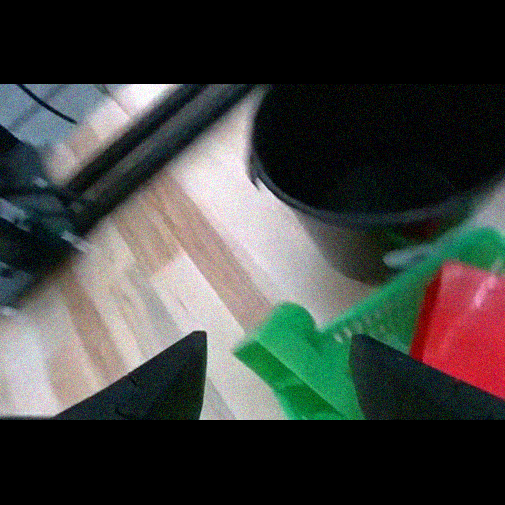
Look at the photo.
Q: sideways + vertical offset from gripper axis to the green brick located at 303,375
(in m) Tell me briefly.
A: Approximately 0.017 metres right and 0.047 metres down.
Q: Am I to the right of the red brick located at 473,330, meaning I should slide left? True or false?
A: False
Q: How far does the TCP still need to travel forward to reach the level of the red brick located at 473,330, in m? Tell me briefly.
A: Around 0.057 metres to go.
